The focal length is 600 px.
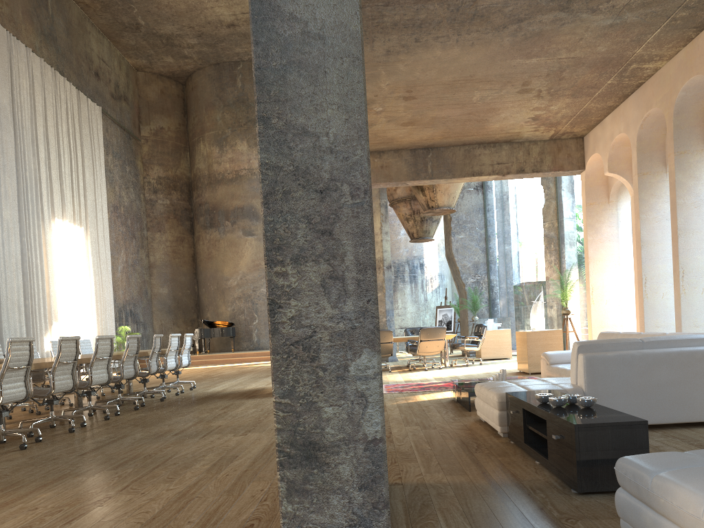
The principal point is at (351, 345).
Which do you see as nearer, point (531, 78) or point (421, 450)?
point (421, 450)

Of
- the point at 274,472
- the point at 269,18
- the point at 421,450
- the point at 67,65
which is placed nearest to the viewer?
the point at 269,18

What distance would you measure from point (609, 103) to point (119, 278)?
17.2 m

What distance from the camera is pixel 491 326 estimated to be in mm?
27873

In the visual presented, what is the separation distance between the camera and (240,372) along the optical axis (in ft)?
49.8

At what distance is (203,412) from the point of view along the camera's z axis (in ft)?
24.7

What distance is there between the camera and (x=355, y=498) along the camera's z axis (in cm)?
244

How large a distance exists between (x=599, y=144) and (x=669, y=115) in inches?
86.1

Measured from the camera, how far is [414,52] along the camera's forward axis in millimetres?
6488

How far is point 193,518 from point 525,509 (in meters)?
1.66

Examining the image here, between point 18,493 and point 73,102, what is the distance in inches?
687

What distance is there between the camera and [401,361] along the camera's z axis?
16267 millimetres

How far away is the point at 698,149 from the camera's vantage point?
709cm

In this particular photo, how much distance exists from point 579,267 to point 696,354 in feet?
80.5

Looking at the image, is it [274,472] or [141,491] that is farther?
[274,472]

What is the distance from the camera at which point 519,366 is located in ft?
34.9

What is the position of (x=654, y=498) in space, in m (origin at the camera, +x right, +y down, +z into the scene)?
(1.05, 0.53, 2.09)

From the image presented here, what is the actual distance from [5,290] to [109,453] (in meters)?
11.0

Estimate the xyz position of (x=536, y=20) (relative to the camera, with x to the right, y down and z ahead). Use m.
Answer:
(1.82, -3.20, 5.95)

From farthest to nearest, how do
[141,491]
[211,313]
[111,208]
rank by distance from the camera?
[211,313] → [111,208] → [141,491]

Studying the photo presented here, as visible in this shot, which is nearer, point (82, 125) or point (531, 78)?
point (531, 78)

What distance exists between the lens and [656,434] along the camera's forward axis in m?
4.54

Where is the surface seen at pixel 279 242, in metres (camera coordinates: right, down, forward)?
(-0.29, -0.41, 2.42)
